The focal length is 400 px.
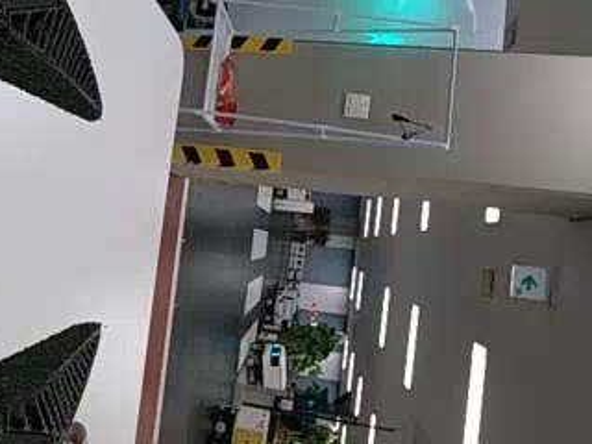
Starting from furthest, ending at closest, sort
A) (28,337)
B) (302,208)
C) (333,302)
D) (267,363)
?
(333,302), (302,208), (267,363), (28,337)

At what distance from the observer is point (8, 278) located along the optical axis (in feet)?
0.91

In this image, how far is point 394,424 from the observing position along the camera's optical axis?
6.73m

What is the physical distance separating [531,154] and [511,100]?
0.928ft

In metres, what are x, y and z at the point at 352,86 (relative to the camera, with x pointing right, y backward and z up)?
(0.288, -2.105, 0.706)

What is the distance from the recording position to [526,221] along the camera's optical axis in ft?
11.10

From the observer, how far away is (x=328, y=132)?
2.09 meters

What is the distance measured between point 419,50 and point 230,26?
971mm

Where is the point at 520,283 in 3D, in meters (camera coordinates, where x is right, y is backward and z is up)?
(1.547, -2.904, -0.430)

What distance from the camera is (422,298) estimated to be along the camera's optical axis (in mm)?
6113

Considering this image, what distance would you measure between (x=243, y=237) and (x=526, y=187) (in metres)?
4.23

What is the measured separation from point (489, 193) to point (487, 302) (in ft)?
6.74

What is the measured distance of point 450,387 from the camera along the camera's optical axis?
457.3cm

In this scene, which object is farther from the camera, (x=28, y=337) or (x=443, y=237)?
(x=443, y=237)

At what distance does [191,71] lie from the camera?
2141 millimetres

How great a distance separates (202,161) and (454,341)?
3771mm

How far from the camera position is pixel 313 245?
1391.9 cm

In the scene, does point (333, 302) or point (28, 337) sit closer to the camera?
point (28, 337)

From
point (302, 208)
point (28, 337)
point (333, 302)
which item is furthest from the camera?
point (333, 302)

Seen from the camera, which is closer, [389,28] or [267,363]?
[389,28]

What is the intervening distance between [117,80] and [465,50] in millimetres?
2139

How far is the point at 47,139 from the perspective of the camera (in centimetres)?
30.0

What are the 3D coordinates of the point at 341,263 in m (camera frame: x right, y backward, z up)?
(1.507, -13.867, -1.419)
